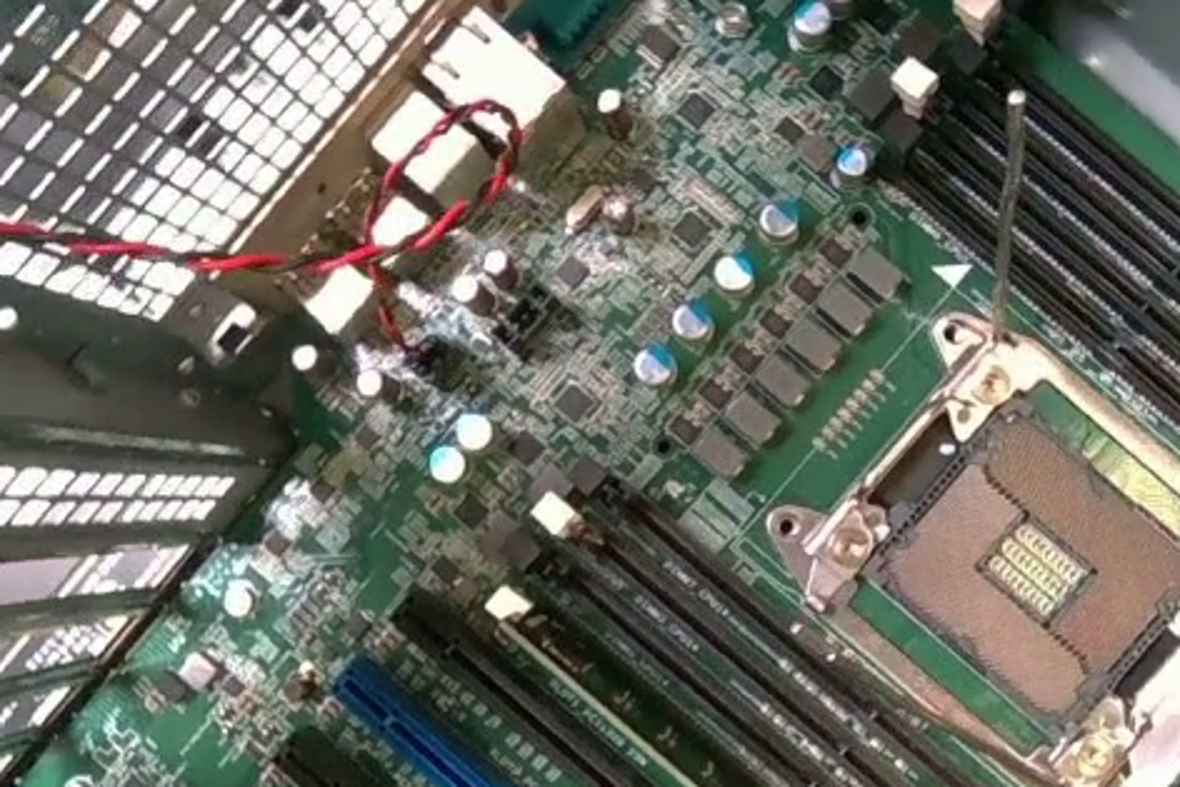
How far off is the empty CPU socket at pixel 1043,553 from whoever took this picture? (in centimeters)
Approx. 21.6 centimeters
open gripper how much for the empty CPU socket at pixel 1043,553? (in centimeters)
Approx. 6.0 centimeters
